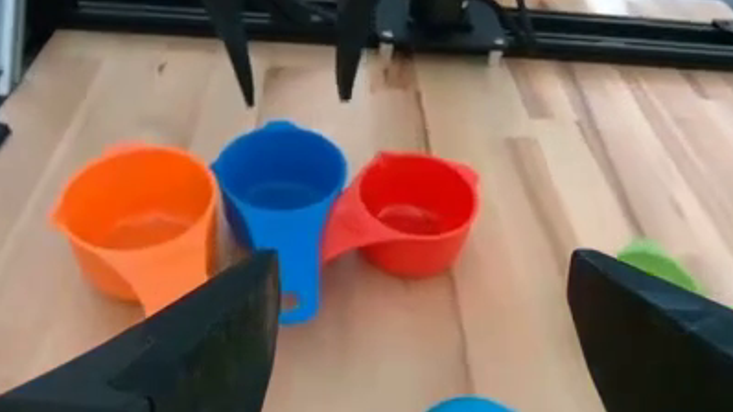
1. If you push the blue top cup near (280, 168) sideways from its right side, as seen from the camera, does it move away from the gripper or toward the gripper?
1: away from the gripper 2: toward the gripper
1
2. Seen from behind a backlit sign showing this photo, does the blue top cup near (280, 168) appear to the right or left of the orange cup near (137, 205)?
1: right 2: left
2
3. If a spotlight crossed the photo starting at the left edge, would it light the orange cup near (137, 205) after or before lighting the centre?
1: after 2: before
2
